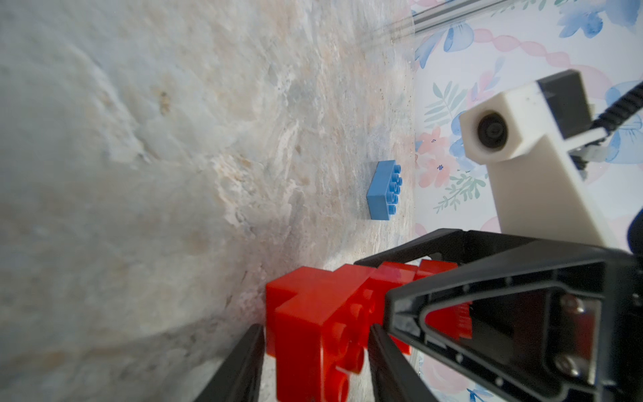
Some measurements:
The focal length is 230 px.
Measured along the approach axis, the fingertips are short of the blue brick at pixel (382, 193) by 14 cm.
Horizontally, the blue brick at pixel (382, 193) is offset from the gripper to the right.
